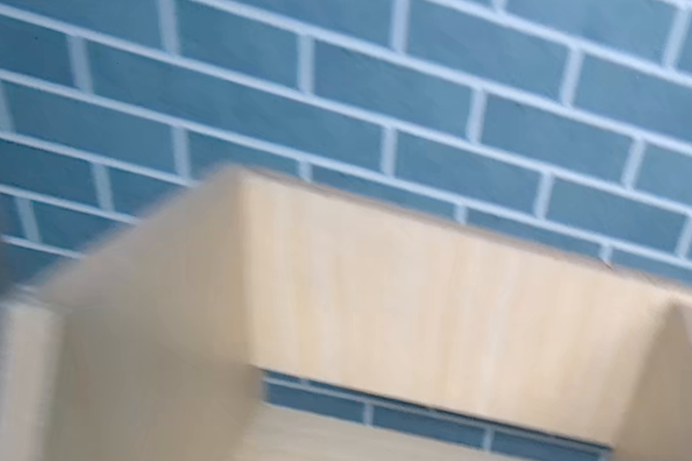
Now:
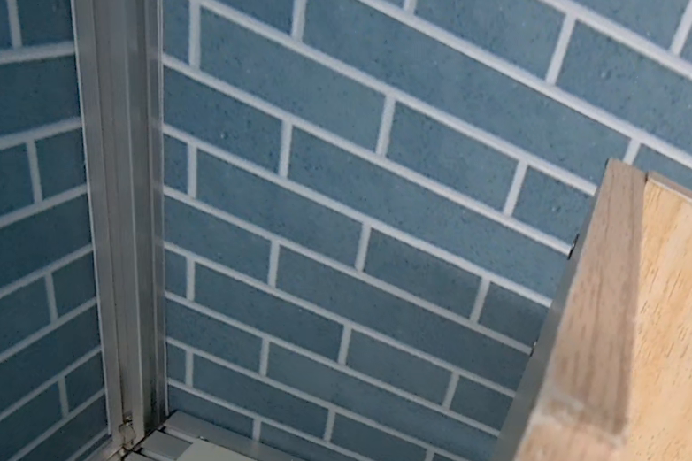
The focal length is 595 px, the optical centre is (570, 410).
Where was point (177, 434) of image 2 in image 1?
hidden
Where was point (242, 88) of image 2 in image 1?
[52, 140]
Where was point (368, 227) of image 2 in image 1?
hidden
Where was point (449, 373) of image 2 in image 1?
hidden
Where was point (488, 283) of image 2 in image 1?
hidden
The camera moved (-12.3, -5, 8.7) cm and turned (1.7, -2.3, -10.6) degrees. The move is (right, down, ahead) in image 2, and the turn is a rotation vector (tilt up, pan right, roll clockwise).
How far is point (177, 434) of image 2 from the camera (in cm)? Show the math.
Same point in image 1: hidden, so can't triangulate
Estimated depth ≈ 52.0 cm
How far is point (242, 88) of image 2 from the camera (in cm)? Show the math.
Same point in image 1: (52, 140)
Lens distortion: small, but non-square pixels can throw off triangulation
Estimated depth ≈ 38.8 cm
